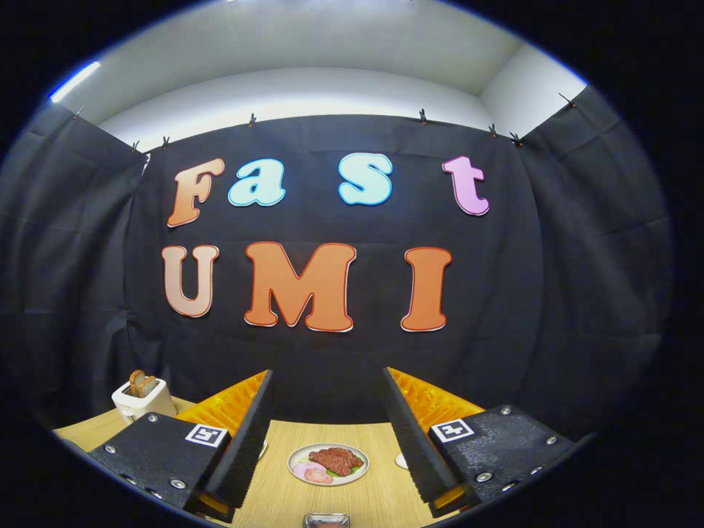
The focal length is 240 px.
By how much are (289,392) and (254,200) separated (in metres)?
0.800

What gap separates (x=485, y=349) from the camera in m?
0.735

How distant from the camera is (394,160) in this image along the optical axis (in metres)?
0.787

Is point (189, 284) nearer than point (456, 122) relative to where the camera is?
Yes

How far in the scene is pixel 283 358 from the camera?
72.8 cm

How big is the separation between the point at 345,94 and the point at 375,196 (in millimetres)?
673

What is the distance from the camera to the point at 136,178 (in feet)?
2.549

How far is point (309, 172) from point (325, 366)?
30.13 inches

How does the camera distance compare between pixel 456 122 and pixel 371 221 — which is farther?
pixel 456 122

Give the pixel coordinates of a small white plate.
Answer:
(327,464)

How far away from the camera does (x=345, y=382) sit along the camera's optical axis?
2.356 ft

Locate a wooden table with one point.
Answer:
[284, 498]

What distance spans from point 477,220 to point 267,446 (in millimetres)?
1061

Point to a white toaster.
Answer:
[143, 399]

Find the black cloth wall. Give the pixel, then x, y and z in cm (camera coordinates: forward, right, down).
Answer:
[327,353], at (72.8, -7.5, 33.1)

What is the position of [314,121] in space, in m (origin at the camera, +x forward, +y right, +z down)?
(0.817, -0.135, -0.677)

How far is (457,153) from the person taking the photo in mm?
796

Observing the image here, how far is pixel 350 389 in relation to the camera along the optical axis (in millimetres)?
715

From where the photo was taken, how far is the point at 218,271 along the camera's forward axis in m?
0.758

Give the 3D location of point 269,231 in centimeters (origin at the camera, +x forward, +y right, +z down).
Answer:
(76.6, -27.4, -12.8)
